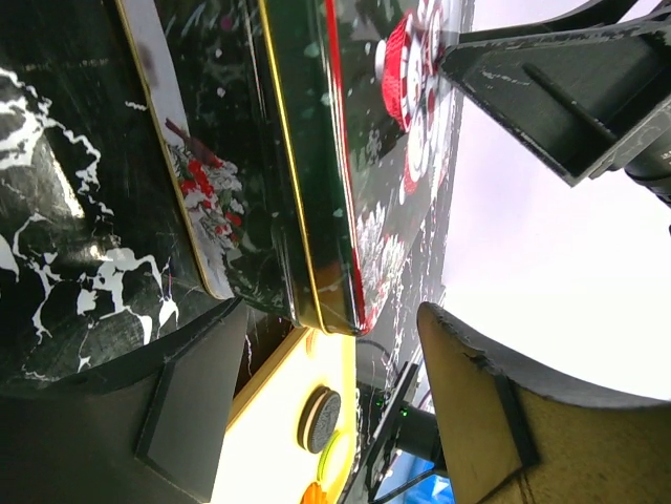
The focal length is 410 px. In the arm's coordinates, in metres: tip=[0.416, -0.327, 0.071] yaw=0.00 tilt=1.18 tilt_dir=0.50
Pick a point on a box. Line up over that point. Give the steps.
Box: at (301, 112)
Where the gripper would land: (331, 308)
Offset right in the image ≈ -0.022 m
Offset up in the image ≈ 0.069 m
Image right, in the arm's axes = (cos(yaw), sin(yaw)) = (cos(0.00), sin(0.00)) = (1.000, 0.000)
Image up, in the arm's axes = (-sin(yaw), cos(yaw)) = (0.000, 1.000)
Move = offset right × image right + offset up × image up = -0.022 × (1.000, 0.000) + 0.069 × (0.000, 1.000) = (-0.022, 0.069) m
Goal = tip + move = (0.416, -0.327) + (-0.022, 0.069) = (0.394, -0.258) m
Distance to move = √((-0.022)² + 0.069²) = 0.072 m
Lined up to begin with (within 0.02 m)? 0.072 ≥ 0.02, so no
